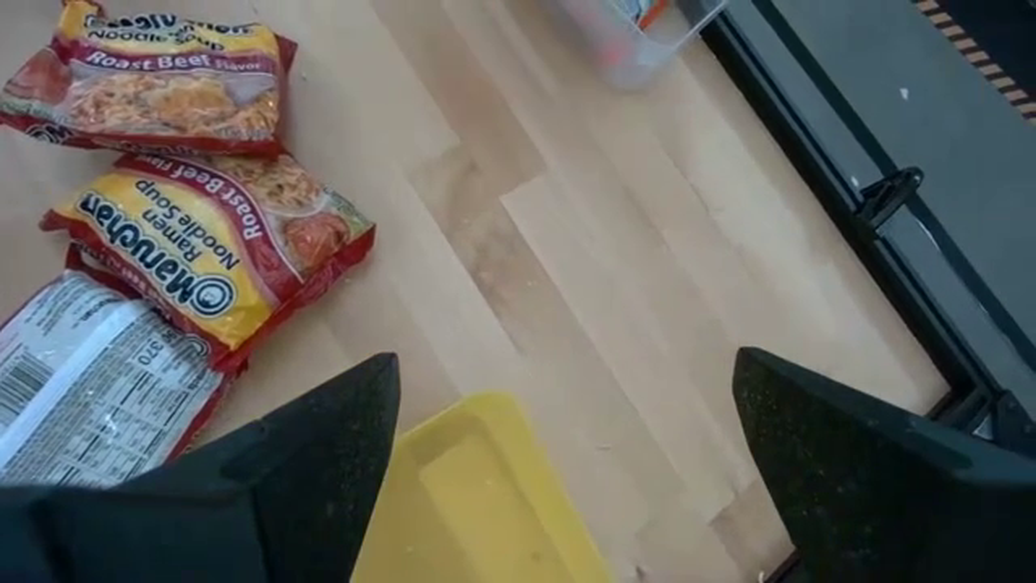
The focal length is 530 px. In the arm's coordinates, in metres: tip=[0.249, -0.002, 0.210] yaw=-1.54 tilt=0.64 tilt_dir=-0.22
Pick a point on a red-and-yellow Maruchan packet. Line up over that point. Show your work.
Red-and-yellow Maruchan packet: at (224, 234)
Where the gripper would land: (465, 413)
Gap right in the image ≈ -0.137 m
Gap up in the image ≈ 0.091 m
Image right, in the arm's axes = (cos(yaw), sin(yaw)) = (cos(-1.54), sin(-1.54)) = (0.031, -1.000)
Image up, in the arm's axes = (-sin(yaw), cos(yaw)) = (1.000, 0.031)
Move = gap right × image right + gap up × image up = -0.137 × (0.031, -1.000) + 0.091 × (1.000, 0.031) = (0.087, 0.140) m
Target = tip + move = (0.249, -0.002) + (0.087, 0.140) = (0.336, 0.138) m
Distance to move = √(0.087² + 0.140²) = 0.165 m
Lined up already (within 0.02 m)? 0.165 ≥ 0.02, so no
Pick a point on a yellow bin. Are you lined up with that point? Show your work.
Yellow bin: at (476, 523)
Where the gripper would land: (465, 413)
Gap right in the image ≈ 0.008 m
Gap up in the image ≈ -0.064 m
Image right, in the arm's axes = (cos(yaw), sin(yaw)) = (cos(-1.54), sin(-1.54)) = (0.031, -1.000)
Image up, in the arm's axes = (-sin(yaw), cos(yaw)) = (1.000, 0.031)
Move = gap right × image right + gap up × image up = 0.008 × (0.031, -1.000) + (-0.064) × (1.000, 0.031) = (-0.064, -0.010) m
Target = tip + move = (0.249, -0.002) + (-0.064, -0.010) = (0.185, -0.012) m
Distance to move = √((-0.064)² + (-0.010)²) = 0.065 m
Lined up (within 0.02 m)? 0.065 ≥ 0.02, so no
